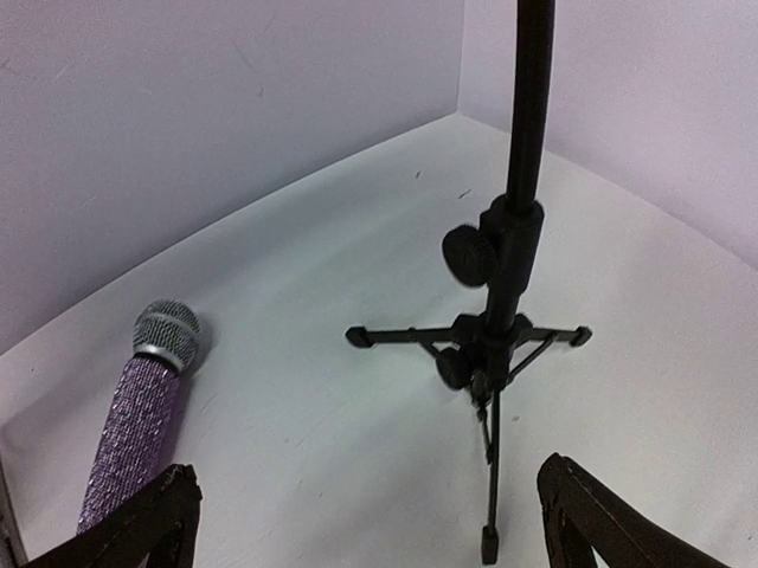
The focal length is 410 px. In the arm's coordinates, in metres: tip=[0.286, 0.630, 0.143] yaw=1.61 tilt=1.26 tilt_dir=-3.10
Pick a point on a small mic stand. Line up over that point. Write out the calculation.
Small mic stand: at (493, 255)
Going straight down, the gripper lands at: (376, 558)
Error right in the picture ≈ 0.045 m
Error up in the picture ≈ 0.077 m
Picture right, in the arm's axes = (cos(yaw), sin(yaw)) = (cos(1.61), sin(1.61)) = (-0.039, 0.999)
Picture up, in the arm's axes = (-sin(yaw), cos(yaw)) = (-0.999, -0.039)
Move = error right × picture right + error up × picture up = 0.045 × (-0.039, 0.999) + 0.077 × (-0.999, -0.039) = (-0.079, 0.042) m
New position = tip + move = (0.286, 0.630) + (-0.079, 0.042) = (0.207, 0.672) m
Length of the move = √((-0.079)² + 0.042²) = 0.089 m
Lined up to begin with (within 0.02 m)? 0.089 ≥ 0.02, so no
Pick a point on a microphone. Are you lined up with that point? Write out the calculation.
Microphone: at (167, 330)
Going straight down, the gripper lands at: (376, 558)
Error right in the picture ≈ -0.138 m
Error up in the picture ≈ 0.130 m
Picture right, in the arm's axes = (cos(yaw), sin(yaw)) = (cos(1.61), sin(1.61)) = (-0.039, 0.999)
Picture up, in the arm's axes = (-sin(yaw), cos(yaw)) = (-0.999, -0.039)
Move = error right × picture right + error up × picture up = -0.138 × (-0.039, 0.999) + 0.130 × (-0.999, -0.039) = (-0.124, -0.143) m
New position = tip + move = (0.286, 0.630) + (-0.124, -0.143) = (0.162, 0.487) m
Length of the move = √((-0.124)² + (-0.143)²) = 0.189 m
Lined up (within 0.02 m)? 0.189 ≥ 0.02, so no
